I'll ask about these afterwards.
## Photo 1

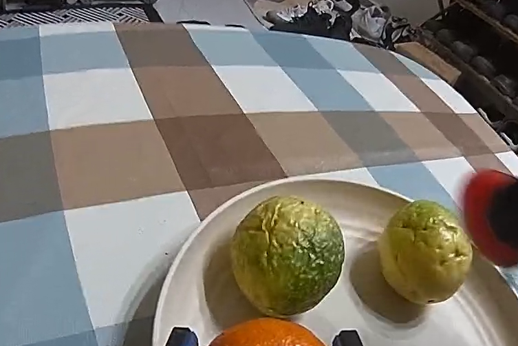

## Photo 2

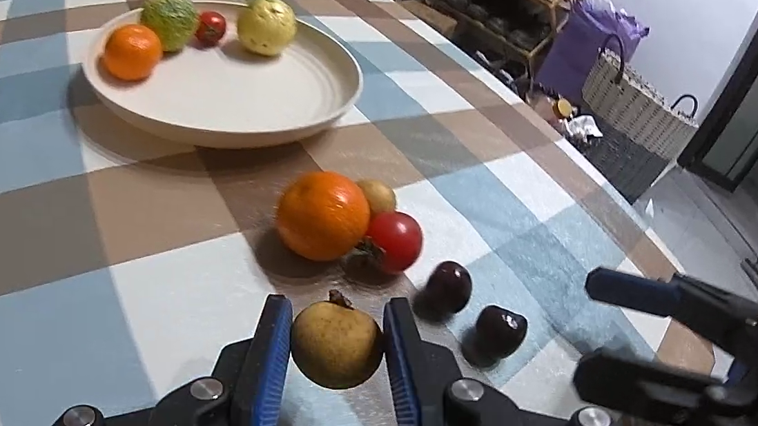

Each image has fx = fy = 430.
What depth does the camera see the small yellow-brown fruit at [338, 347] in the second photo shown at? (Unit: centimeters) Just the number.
10.8
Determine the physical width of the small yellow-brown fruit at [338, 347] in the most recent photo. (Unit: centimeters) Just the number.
2.7
